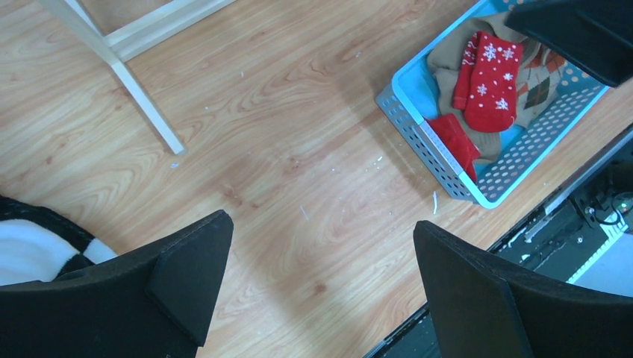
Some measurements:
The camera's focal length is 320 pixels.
After exchanging the two side halves of this picture, would the left half contain the fabric @ <491, 106>? Answer: yes
Which side of the frame should the arm head for if it wants to touch the fabric @ <491, 106>: left or right? Answer: right
